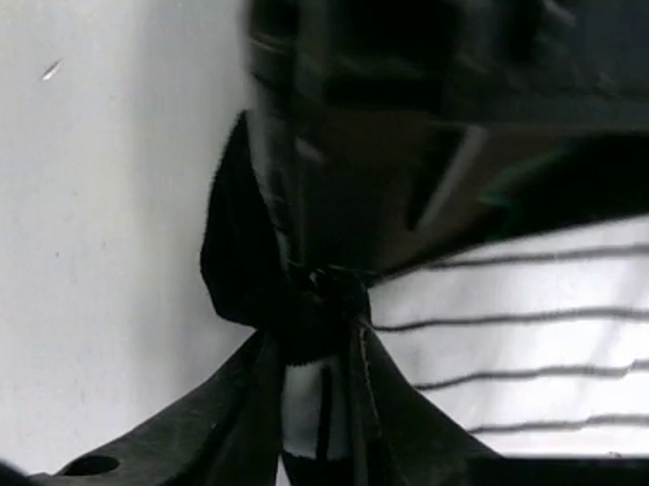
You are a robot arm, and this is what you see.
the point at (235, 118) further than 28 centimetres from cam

no

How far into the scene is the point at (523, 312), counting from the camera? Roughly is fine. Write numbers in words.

seventeen centimetres

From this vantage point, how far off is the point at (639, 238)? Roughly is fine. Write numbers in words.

seventeen centimetres

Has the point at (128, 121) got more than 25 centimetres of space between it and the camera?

no

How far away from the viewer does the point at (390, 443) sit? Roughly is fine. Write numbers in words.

eight centimetres

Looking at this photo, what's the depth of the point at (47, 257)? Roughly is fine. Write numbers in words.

fourteen centimetres

